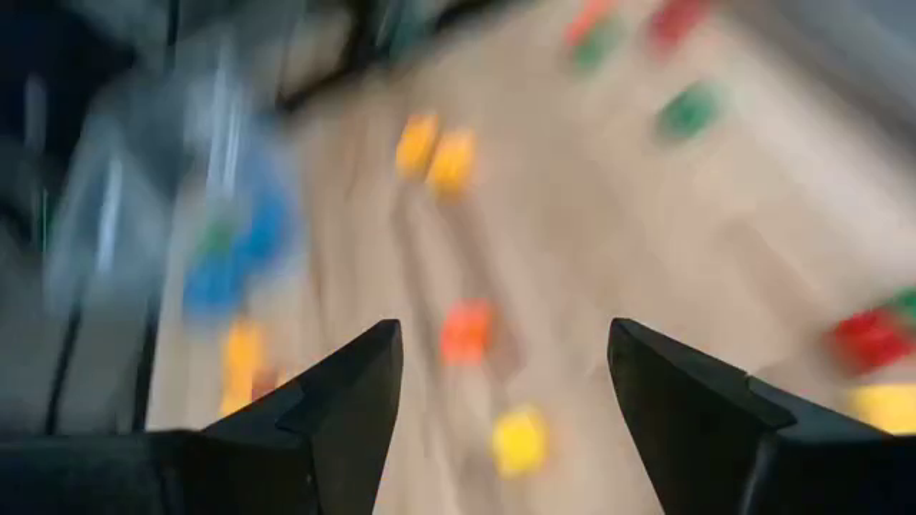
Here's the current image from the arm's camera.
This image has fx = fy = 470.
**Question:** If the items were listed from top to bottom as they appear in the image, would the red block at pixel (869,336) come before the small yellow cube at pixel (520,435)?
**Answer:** yes

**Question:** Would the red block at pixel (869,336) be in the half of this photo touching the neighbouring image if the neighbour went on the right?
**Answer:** yes

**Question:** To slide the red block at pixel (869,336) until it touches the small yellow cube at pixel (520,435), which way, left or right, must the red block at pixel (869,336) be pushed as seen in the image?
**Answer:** left

